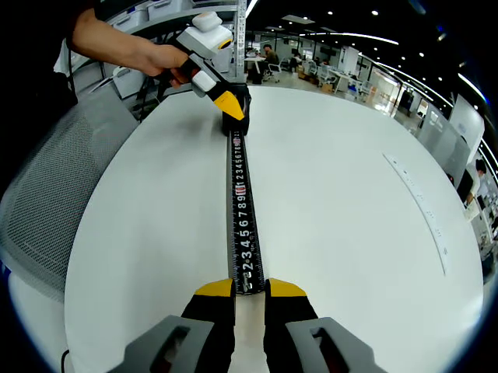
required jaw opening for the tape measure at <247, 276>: 2.4 centimeters
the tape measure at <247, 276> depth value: 10.9 centimeters
